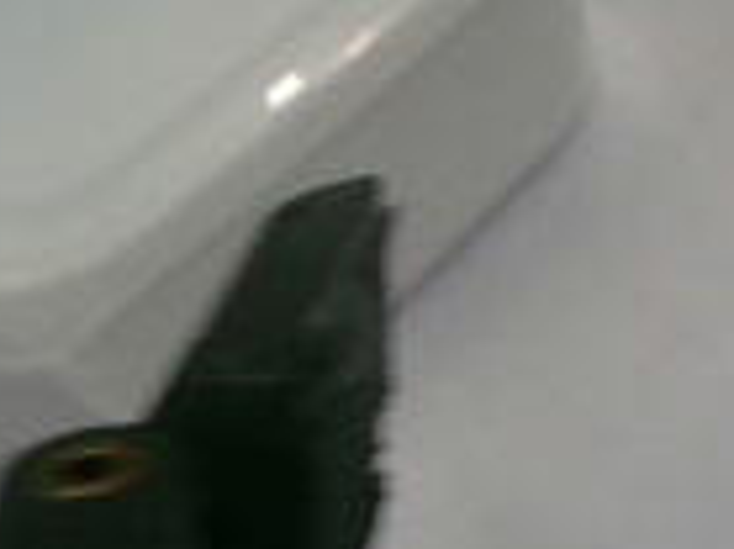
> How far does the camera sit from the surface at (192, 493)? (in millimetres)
72 millimetres
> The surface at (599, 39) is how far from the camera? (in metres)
0.232 metres
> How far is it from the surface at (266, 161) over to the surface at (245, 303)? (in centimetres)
7.9 centimetres
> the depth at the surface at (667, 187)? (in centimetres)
20.9 centimetres
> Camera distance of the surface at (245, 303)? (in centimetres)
8.5 centimetres
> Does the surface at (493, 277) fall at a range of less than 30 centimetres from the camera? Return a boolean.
true
